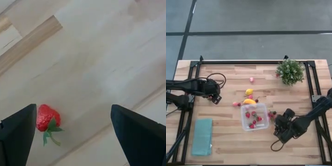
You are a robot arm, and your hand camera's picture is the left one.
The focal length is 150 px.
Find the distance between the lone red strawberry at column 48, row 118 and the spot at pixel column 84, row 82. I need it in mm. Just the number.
68
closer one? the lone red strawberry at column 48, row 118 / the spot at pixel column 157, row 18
lone red strawberry at column 48, row 118
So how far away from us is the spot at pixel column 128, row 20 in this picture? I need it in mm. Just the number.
209
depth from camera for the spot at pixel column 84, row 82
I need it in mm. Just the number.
205
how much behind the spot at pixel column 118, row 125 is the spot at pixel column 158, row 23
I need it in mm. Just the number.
113
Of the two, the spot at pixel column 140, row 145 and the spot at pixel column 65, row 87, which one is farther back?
spot at pixel column 65, row 87
